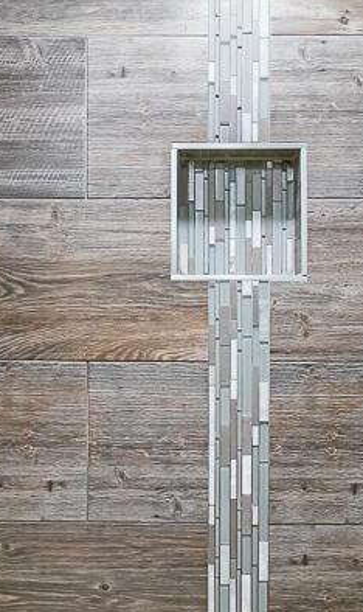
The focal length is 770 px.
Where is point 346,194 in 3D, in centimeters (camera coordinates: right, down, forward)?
(37, -25, 178)

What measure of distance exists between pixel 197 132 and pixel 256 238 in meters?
0.28

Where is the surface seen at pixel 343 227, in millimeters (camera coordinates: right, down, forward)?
(364, -175, 1778)

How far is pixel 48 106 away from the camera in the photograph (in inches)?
69.9

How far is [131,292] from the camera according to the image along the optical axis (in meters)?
1.76

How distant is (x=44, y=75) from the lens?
1.78 metres

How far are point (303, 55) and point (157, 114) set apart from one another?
1.17 ft

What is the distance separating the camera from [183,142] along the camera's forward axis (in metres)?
1.78

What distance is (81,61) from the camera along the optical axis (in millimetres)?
1782

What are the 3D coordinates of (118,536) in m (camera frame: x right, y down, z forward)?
(-0.14, 0.53, 1.75)

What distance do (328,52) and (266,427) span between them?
2.83 ft

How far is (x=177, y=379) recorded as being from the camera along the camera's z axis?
5.77ft

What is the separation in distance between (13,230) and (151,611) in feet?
3.06

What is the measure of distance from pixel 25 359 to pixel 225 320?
18.4 inches

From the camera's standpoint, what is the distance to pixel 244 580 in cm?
175

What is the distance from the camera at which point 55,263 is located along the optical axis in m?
1.76

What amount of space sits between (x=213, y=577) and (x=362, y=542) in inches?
13.7

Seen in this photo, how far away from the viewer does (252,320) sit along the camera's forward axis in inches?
69.5
